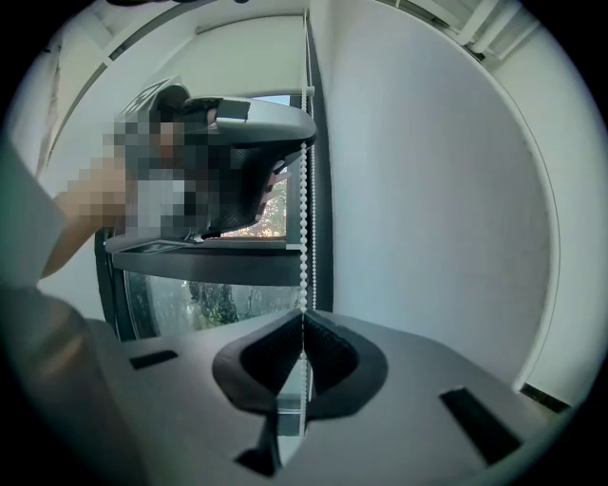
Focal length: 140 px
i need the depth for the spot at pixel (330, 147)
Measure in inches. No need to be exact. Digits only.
9
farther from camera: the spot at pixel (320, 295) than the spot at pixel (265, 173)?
yes
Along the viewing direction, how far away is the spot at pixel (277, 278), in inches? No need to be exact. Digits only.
11
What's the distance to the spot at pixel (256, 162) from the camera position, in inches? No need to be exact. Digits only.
4
